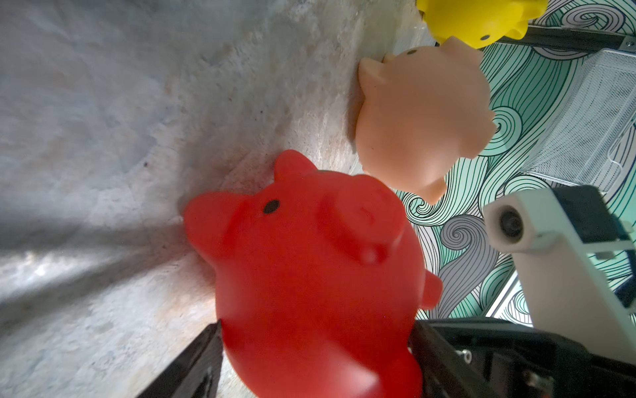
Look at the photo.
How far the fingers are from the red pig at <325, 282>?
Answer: I'd put it at 3.1 centimetres.
